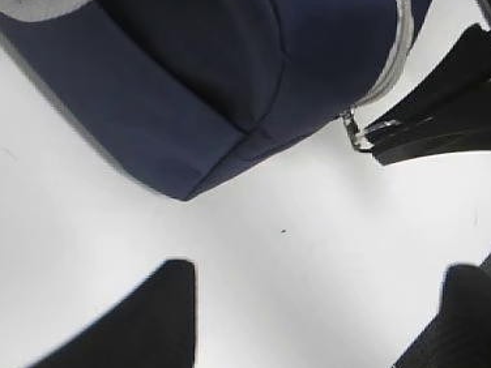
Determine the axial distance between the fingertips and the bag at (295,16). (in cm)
about 8.1 cm
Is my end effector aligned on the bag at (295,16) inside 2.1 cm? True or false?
false
